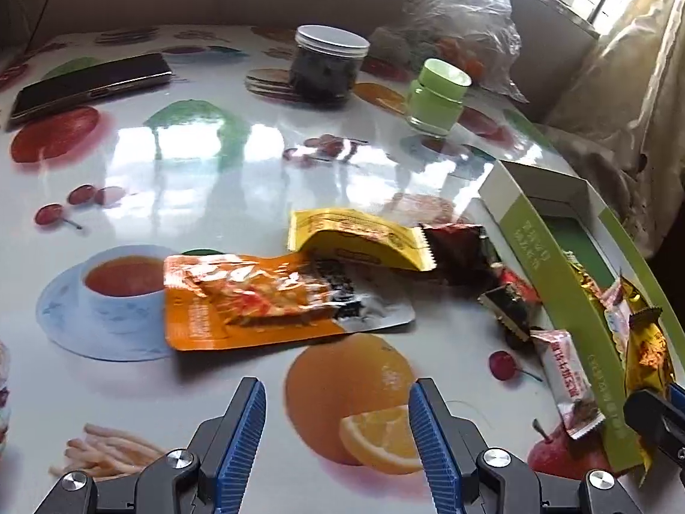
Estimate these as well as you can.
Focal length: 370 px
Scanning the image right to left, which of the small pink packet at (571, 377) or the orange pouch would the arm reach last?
the orange pouch
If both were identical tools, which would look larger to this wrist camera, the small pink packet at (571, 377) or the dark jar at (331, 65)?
the small pink packet
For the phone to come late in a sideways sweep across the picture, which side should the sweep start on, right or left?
right
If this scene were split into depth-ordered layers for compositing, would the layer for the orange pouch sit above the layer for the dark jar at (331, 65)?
yes
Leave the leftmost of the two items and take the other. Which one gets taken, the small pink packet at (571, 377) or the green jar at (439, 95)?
the small pink packet
